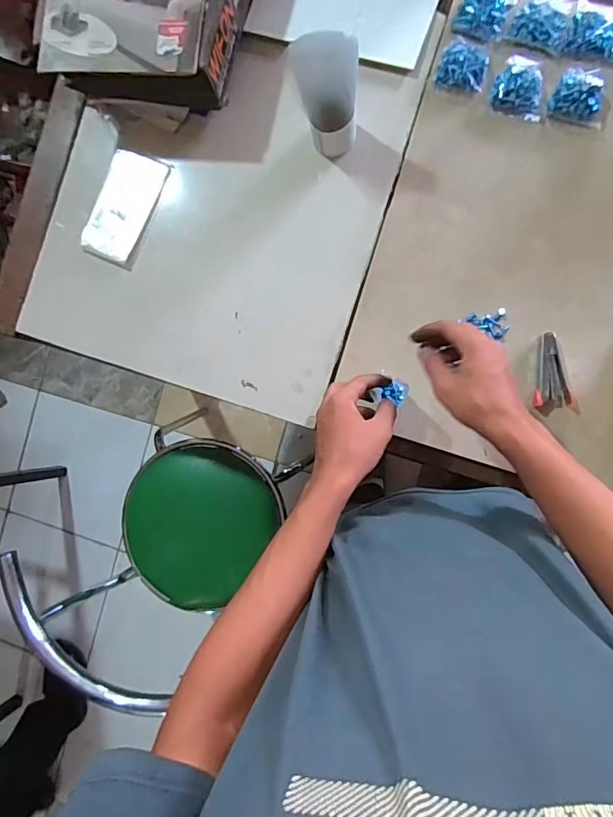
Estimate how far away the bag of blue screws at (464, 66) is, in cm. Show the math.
Edges: (462, 38), (448, 91)
True span ~ 7.0 cm
Span in the image = sqrt((462 - 448)**2 + (91 - 38)**2) = 55 px
Focal length ~ 480 px
Depth = focal length * true span / span in the image = 480 * 7.0 / 55 = 61.1 cm
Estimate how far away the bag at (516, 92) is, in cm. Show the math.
Edges: (516, 55), (516, 117)
True span ~ 7.9 cm
Span in the image = 117 - 55 = 62 px
Depth = focal length * true span / span in the image = 480 * 7.9 / 62 = 61.2 cm
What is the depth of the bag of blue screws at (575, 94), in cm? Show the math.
Edges: (546, 103), (605, 103)
True span ~ 7.3 cm
Span in the image = 605 - 546 = 59 px
Depth = focal length * true span / span in the image = 480 * 7.3 / 59 = 59.4 cm
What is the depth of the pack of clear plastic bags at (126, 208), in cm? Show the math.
Edges: (146, 156), (103, 260)
True span ~ 16.3 cm
Span in the image = sqrt((146 - 103)**2 + (260 - 156)**2) = 113 px
Depth = focal length * true span / span in the image = 480 * 16.3 / 113 = 69.2 cm
